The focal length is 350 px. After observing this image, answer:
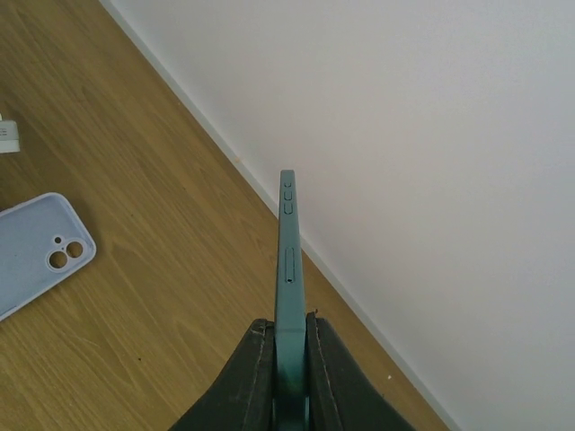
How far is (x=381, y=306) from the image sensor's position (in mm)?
564

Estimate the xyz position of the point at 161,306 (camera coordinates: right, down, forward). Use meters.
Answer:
(-0.138, 0.097, 0.378)

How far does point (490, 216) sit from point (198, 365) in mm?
374

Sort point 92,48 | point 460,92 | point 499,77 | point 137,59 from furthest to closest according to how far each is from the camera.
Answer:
point 137,59, point 92,48, point 460,92, point 499,77

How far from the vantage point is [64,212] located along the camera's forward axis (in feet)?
1.16

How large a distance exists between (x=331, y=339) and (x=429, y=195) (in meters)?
0.41

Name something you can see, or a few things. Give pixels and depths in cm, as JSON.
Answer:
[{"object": "dark green phone", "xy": [287, 251], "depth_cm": 11.5}]

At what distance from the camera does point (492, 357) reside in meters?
0.50

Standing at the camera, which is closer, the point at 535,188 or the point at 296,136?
the point at 535,188

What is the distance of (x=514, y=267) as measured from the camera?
1.406 ft

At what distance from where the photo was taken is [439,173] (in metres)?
0.42

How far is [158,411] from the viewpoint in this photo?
329 mm

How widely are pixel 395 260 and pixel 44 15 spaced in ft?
1.92

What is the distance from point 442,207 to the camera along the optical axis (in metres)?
0.44

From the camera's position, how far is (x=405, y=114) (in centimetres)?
41.1

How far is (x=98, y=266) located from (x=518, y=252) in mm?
475

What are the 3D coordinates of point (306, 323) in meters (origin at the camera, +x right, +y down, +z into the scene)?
(0.004, 0.026, 0.087)

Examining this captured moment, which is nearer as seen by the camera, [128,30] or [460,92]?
[460,92]
